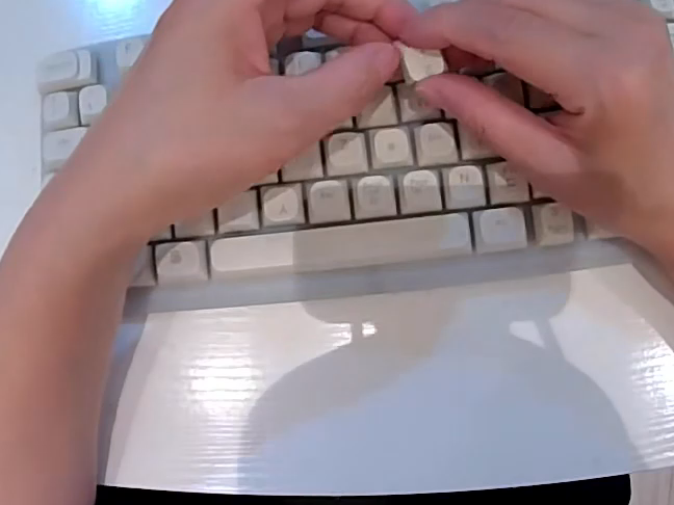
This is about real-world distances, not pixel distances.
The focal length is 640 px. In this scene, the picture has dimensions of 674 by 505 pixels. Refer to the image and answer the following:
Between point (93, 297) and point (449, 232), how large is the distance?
0.138 metres

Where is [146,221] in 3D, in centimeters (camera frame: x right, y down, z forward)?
(-5.8, -1.0, 18.9)

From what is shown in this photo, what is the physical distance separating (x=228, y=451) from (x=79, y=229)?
130 millimetres

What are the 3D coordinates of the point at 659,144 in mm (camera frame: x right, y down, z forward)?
(108, -33, 191)

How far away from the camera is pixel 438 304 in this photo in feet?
0.898

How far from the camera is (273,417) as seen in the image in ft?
0.887

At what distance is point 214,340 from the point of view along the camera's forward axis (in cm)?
27.6

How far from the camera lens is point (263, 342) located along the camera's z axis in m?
0.273

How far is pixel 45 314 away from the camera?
0.192 meters

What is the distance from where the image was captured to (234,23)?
18.3 cm

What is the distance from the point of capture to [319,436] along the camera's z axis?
0.883 feet

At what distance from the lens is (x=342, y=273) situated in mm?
266

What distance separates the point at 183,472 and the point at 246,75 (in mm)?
176

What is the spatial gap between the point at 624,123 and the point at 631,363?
0.126 meters

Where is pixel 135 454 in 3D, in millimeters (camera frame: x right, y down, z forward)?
(-88, 93, 270)

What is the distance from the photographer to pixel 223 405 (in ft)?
0.890
